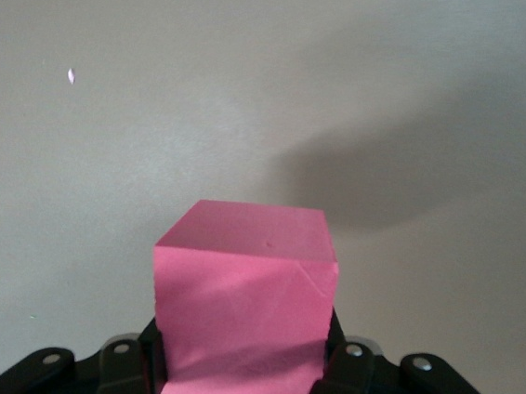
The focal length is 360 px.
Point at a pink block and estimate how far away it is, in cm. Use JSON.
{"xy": [246, 272], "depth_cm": 11.4}
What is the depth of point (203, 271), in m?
0.12
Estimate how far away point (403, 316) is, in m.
0.28
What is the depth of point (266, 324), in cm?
11.8
